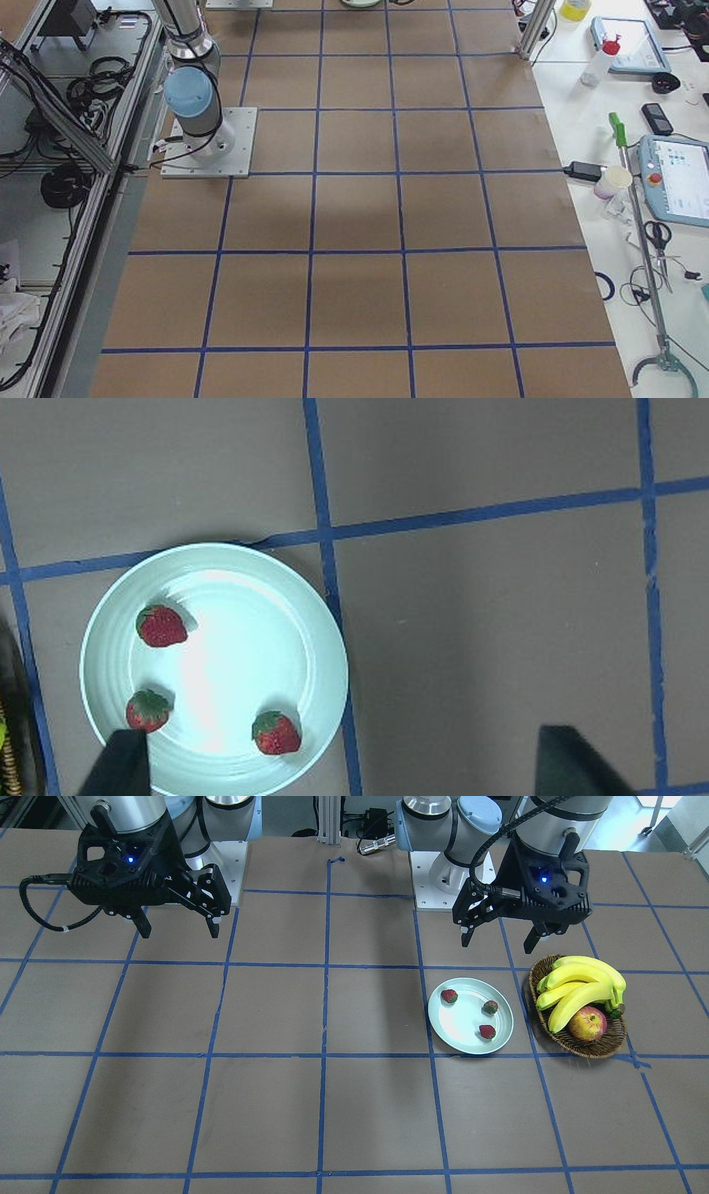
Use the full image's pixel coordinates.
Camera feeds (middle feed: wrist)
How much approach distance remains between the fingertips and the plate at <240, 626>?
1) 16.2 cm
2) 32.9 cm
3) 67.2 cm
2)
Is the plate at <240, 626> located on the left relative to the gripper in this image?
1) Yes
2) No
1)
